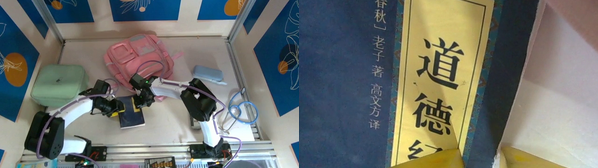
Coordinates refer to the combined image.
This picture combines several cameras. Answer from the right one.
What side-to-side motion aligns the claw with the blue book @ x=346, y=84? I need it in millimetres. left: 51 millimetres
